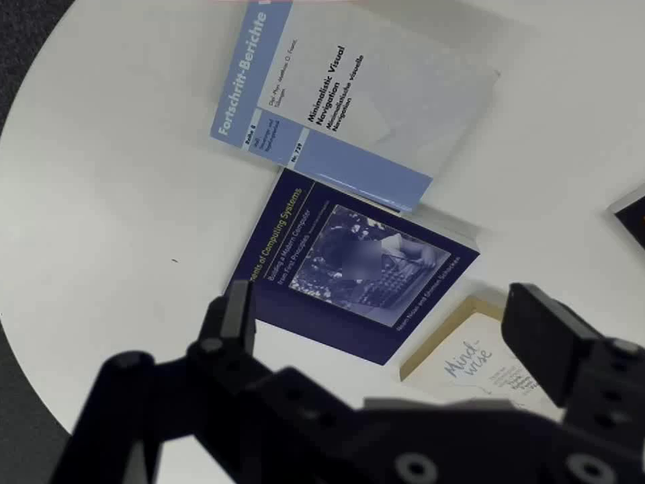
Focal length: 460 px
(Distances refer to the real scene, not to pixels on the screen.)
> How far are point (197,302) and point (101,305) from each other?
5.2 inches
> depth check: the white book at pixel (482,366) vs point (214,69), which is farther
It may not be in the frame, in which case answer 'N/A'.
the white book at pixel (482,366)
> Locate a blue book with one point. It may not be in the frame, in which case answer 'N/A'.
(361,262)
